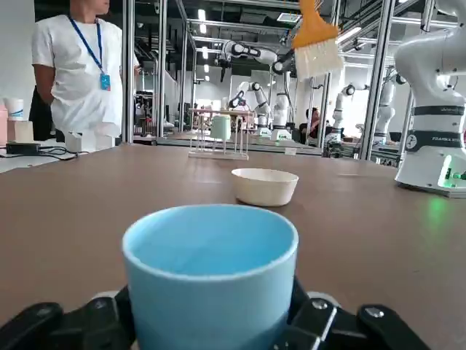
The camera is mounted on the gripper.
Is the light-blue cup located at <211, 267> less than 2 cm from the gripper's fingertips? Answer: yes
